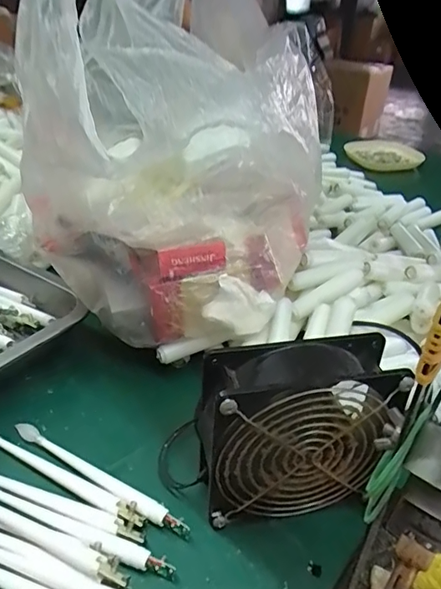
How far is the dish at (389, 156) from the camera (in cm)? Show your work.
Opposite edges: (346, 153), (425, 157)
Actual size ≈ 15.5 cm
Apparent size = √((425 − 346)² + (157 − 153)²) = 79 px
Focal length ≈ 470 px
Depth = focal length × actual size / apparent size = 470 × 15.5 / 79 = 92.2 cm
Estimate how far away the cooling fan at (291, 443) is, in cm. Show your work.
Opposite edges: (196, 411), (403, 411)
Actual size ≈ 13.0 cm
Apparent size = 403 − 196 = 207 px
Depth = focal length × actual size / apparent size = 470 × 13.0 / 207 = 29.5 cm
